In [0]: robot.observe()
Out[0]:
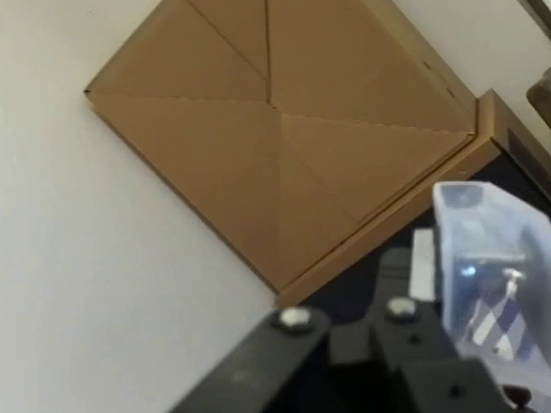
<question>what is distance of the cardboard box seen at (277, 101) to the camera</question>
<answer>Somewhere near 50.1 inches.</answer>
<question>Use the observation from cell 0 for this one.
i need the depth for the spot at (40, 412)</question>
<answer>30.7 inches or so.</answer>
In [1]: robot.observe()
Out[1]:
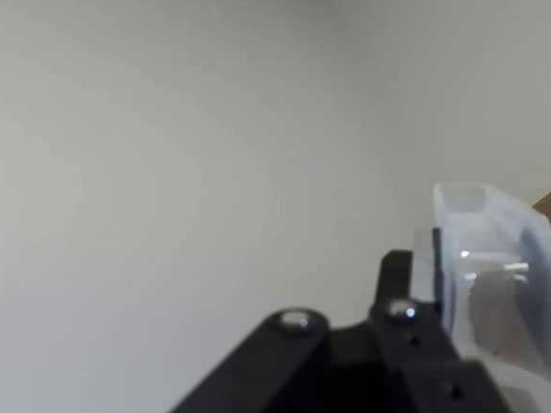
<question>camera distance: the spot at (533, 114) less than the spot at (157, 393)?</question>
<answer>No</answer>
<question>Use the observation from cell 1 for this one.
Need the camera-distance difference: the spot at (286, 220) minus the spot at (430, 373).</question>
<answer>33.4 inches more distance.</answer>
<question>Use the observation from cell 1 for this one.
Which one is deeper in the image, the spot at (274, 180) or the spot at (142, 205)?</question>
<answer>The spot at (274, 180) sits farther back.</answer>
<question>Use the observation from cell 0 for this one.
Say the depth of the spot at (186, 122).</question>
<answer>It's about 51.2 inches away.</answer>
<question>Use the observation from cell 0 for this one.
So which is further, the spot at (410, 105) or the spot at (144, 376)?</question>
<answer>It's the spot at (410, 105).</answer>
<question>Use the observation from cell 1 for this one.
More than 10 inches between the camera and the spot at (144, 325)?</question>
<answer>Yes</answer>
